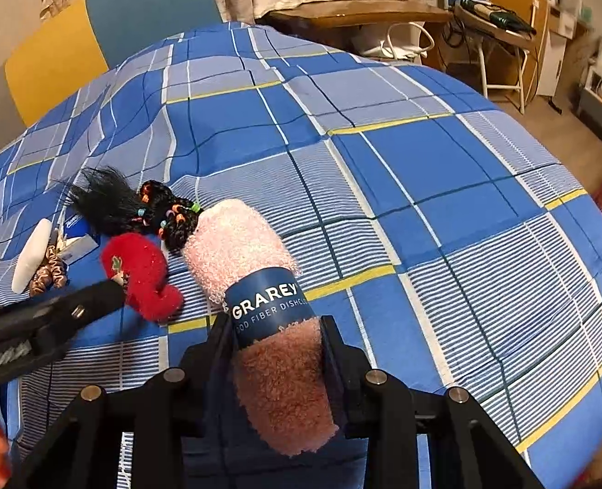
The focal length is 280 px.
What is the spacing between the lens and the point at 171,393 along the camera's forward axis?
64 millimetres

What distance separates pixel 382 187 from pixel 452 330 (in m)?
0.128

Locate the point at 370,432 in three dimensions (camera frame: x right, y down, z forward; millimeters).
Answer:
(21, 52, 64)

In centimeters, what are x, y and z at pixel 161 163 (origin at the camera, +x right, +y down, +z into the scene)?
(-16.1, -9.5, 29.2)

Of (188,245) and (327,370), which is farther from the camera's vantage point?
(188,245)

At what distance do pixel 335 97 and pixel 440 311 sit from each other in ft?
0.904

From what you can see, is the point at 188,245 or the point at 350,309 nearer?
the point at 188,245

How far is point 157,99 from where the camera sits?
13.30 inches

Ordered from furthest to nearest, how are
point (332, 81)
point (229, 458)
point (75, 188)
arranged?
point (332, 81) → point (75, 188) → point (229, 458)

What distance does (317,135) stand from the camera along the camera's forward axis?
0.277m

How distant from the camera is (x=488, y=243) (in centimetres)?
18.7

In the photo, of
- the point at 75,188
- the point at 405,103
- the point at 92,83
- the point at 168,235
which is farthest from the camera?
the point at 92,83

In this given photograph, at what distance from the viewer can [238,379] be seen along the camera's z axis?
0.346ft

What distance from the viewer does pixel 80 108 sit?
516 mm

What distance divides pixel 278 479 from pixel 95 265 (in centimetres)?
24.9

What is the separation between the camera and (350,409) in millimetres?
69

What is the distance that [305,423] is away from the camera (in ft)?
0.311

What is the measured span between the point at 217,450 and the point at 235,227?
0.430 ft

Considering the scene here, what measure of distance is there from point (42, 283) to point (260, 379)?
0.273m

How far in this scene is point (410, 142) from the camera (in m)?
0.258

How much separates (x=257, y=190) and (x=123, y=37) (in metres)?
0.804

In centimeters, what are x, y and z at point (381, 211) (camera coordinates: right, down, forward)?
(6.4, -2.5, 21.5)

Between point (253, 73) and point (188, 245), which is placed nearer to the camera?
point (188, 245)
